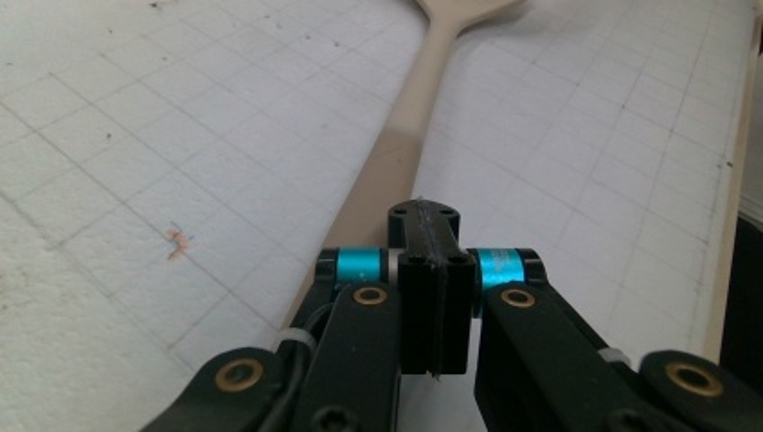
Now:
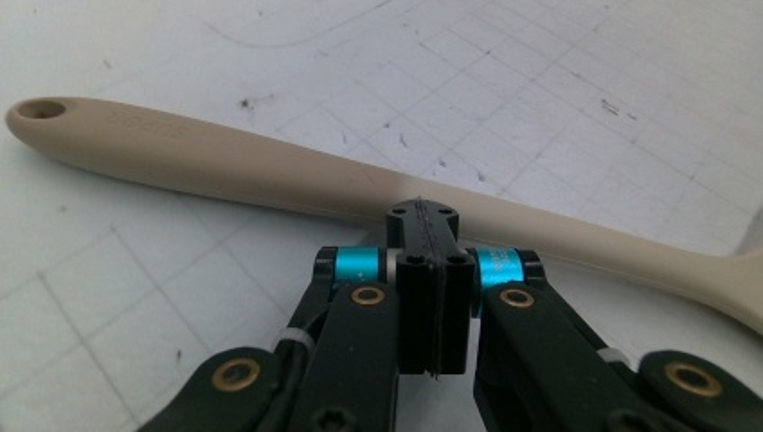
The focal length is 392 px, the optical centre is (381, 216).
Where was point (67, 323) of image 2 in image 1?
[21, 123]
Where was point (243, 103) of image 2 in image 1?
[153, 5]
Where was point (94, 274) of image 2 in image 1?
[40, 98]
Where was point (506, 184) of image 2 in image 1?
[355, 48]
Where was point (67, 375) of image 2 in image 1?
[25, 148]
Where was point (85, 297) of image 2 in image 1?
[34, 110]
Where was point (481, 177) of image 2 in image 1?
[337, 44]
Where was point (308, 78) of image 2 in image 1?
out of view
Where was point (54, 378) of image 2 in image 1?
[16, 150]
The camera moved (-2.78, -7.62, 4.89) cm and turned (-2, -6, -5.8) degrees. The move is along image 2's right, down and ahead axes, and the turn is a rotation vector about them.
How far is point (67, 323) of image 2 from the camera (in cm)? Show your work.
In image 1: (21, 123)
Lens distortion: small
With the camera's turn undone = (21, 123) rotated by (2, 6, 5.8) degrees = (98, 85)
Parallax in y = 85 - 323 = -238 px
Pixels from centre = 85 - 216 = -131 px
Depth = (focal length * move down - pixels from centre * move ahead) / parallax = (392 * (-7.62) - (-131) * 4.89) / (-238) = (-2987.04 - (-640.59)) / (-238) = -2346.45 / (-238) = 9.9 cm
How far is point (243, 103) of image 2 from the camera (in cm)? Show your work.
In image 1: (153, 5)
Lens distortion: small
With the camera's turn undone = (153, 5) rotated by (2, 6, 5.8) degrees = (223, -21)
Parallax in y = -21 - 103 = -124 px
Pixels from centre = -21 - 216 = -237 px
Depth = (focal length * move down - pixels from centre * move ahead) / parallax = (392 * (-7.62) - (-237) * 4.89) / (-124) = (-2987.04 - (-1158.93)) / (-124) = -1828.11 / (-124) = 14.7 cm
